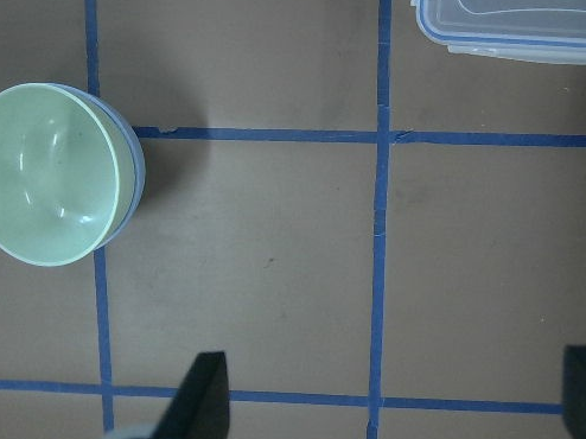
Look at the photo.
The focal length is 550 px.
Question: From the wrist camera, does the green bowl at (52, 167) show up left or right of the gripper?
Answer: Left.

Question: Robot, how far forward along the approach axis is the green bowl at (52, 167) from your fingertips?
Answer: 313 mm.

